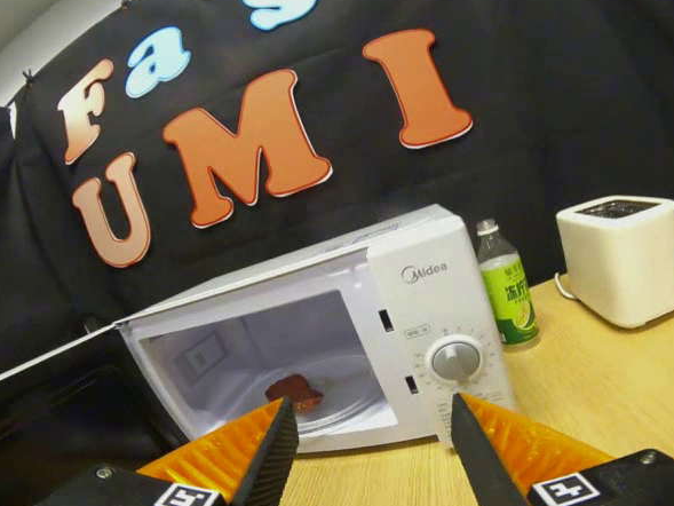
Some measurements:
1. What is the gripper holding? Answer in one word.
Nothing
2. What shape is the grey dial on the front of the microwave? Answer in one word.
Round
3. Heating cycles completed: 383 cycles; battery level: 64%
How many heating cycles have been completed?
383 cycles
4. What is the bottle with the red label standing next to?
The bottle's label is green, not red, and it stands next to the microwave.
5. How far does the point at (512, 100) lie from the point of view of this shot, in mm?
601 mm
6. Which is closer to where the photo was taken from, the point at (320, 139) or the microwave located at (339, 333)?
the microwave located at (339, 333)
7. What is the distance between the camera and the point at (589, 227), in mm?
368 mm
